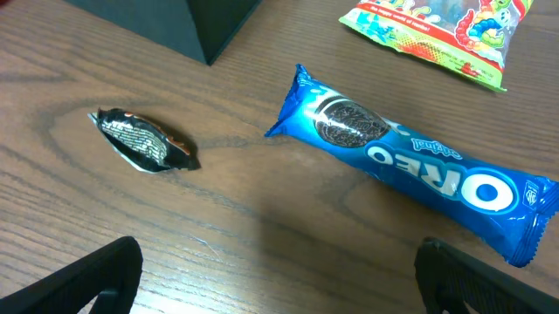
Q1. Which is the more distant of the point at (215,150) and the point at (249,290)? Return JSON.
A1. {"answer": "point at (215,150)"}

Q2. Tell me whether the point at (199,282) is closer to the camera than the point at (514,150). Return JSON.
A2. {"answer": true}

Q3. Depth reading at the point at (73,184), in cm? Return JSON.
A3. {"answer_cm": 20.7}

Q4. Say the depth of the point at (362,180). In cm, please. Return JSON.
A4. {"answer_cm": 20.9}

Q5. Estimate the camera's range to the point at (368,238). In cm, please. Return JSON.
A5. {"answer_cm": 19.4}

